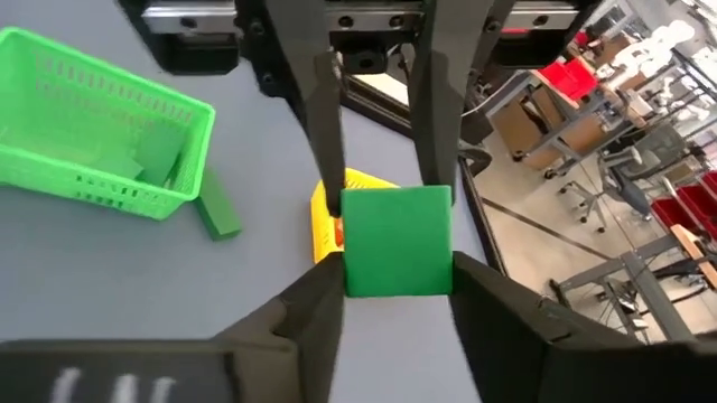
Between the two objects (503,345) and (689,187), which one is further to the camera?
(689,187)

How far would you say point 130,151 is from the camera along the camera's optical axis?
318 mm

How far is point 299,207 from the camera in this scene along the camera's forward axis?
1.329 ft

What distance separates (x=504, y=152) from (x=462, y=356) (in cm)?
338.0

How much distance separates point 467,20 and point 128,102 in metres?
0.300

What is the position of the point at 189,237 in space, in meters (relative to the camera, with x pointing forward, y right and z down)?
(0.311, -0.145, 0.029)

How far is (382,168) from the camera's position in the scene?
1.791 feet

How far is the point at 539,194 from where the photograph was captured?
3.430 meters

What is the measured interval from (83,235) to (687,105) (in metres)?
4.758

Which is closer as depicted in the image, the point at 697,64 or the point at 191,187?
the point at 191,187

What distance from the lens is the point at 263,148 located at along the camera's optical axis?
0.423 meters

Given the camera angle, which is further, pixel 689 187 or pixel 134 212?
pixel 689 187

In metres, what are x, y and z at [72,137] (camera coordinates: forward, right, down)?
(0.299, -0.238, -0.056)

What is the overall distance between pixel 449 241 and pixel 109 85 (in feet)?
1.054

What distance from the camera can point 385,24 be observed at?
0.461 ft

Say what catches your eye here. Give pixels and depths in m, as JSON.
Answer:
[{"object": "green bar", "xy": [215, 211], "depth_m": 0.324}]

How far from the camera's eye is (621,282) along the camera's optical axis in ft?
8.449

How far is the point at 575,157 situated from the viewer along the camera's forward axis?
3.538 meters
